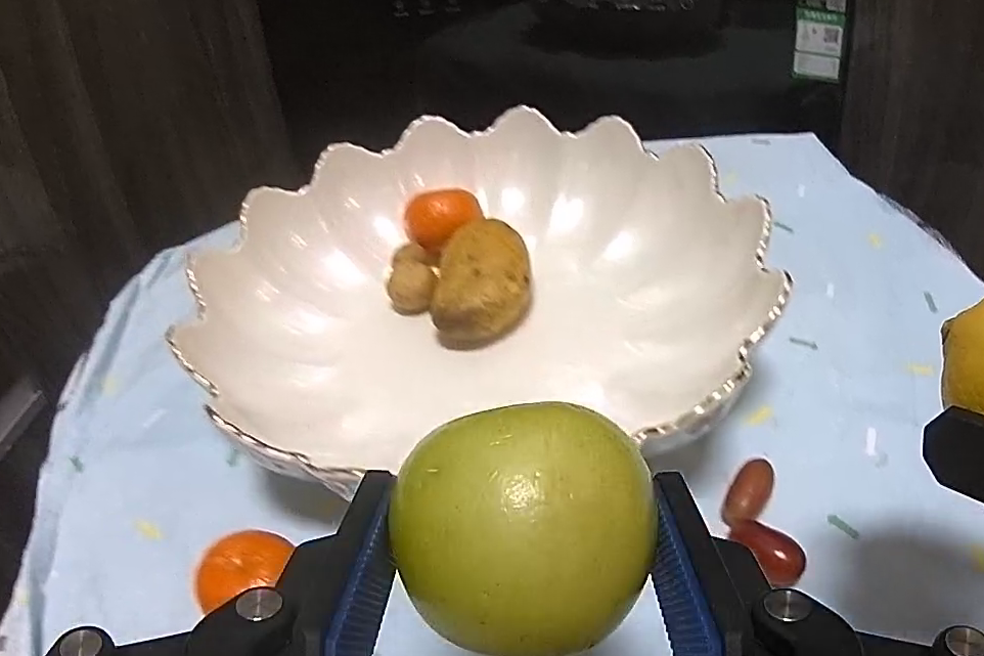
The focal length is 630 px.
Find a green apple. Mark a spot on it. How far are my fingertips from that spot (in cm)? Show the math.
Where the fingertips would meet: pixel (519, 491), depth ≈ 13.1 cm
Green apple: pixel (524, 531), depth ≈ 8.8 cm
Ahead = object depth - fingertip depth = 8.8 - 13.1 = -4.3 cm
Right of the fingertips ≈ 0.1 cm
Down from the fingertips ≈ -0.5 cm
Straight-line distance = √(ahead² + right² + down²) = √((-4.3)² + 0.1² + (-0.5)²) = 4.3 cm
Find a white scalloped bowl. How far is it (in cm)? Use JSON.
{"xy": [324, 347], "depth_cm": 32.1}
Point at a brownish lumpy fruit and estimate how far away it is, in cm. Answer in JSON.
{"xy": [480, 280], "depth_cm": 30.7}
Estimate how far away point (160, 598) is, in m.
0.216
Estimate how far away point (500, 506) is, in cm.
9.0
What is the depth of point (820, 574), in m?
0.209
